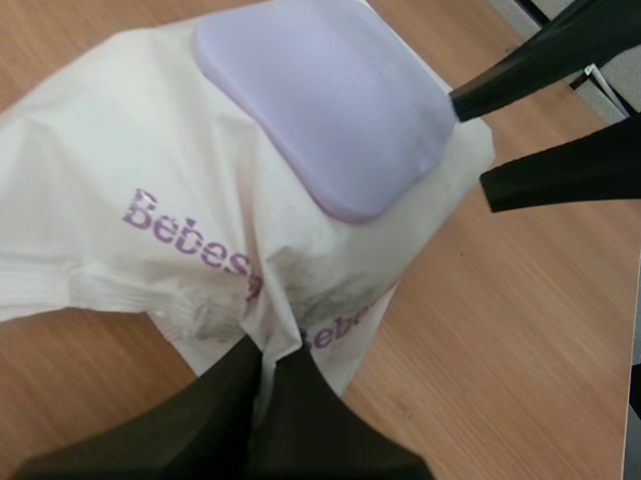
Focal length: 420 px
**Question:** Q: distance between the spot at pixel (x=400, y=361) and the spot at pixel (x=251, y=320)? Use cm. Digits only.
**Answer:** 10.8

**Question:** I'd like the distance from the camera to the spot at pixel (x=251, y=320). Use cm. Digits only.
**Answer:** 11.3

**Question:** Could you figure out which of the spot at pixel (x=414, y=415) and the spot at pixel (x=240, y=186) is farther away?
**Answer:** spot at pixel (x=414, y=415)

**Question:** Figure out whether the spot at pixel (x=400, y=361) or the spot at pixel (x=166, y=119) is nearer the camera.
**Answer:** spot at pixel (x=166, y=119)

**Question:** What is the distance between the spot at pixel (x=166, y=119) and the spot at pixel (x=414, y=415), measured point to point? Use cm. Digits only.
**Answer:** 15.7

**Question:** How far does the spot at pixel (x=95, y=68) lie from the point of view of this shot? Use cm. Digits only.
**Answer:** 11.4

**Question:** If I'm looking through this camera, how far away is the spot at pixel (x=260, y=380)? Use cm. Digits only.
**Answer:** 10.7

